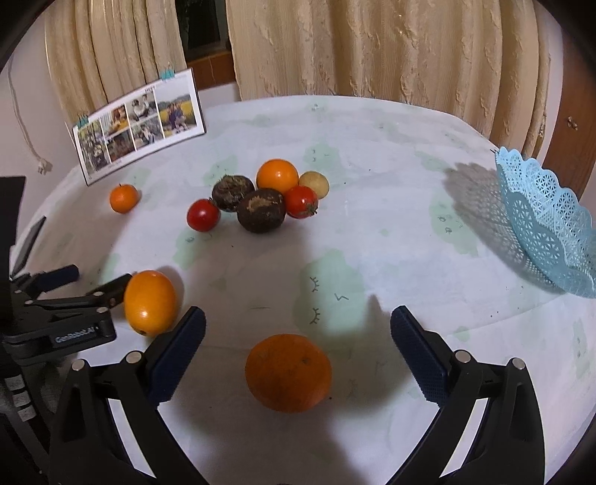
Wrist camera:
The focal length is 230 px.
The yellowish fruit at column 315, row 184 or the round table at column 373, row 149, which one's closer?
The yellowish fruit.
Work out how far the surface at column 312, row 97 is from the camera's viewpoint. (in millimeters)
Roughly 405 mm.
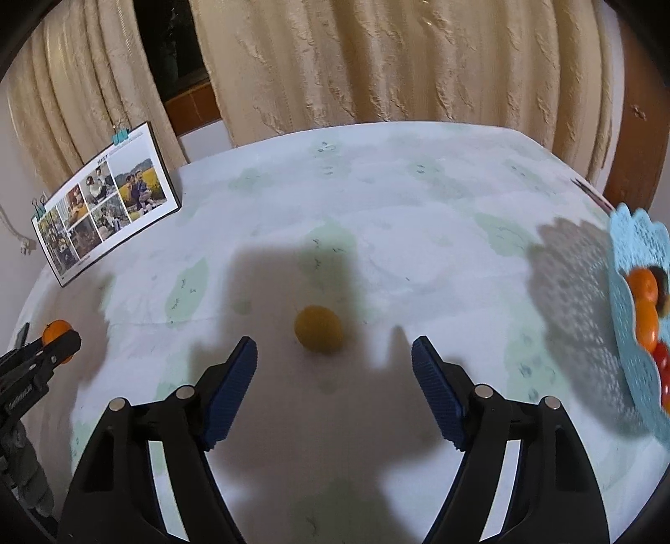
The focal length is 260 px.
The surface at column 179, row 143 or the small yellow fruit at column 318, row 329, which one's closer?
The small yellow fruit at column 318, row 329.
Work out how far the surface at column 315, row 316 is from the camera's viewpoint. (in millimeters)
Roughly 133 mm.
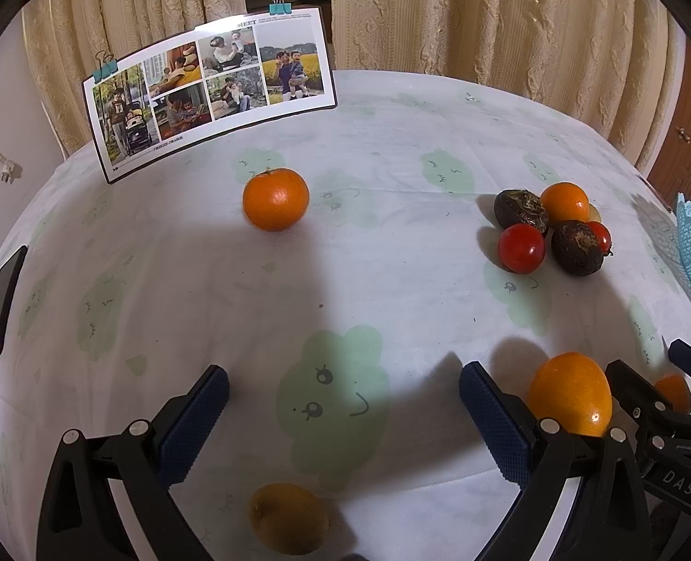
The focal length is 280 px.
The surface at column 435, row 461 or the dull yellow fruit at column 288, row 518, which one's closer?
The dull yellow fruit at column 288, row 518.
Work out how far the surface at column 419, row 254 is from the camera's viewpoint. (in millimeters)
Roughly 153 mm.
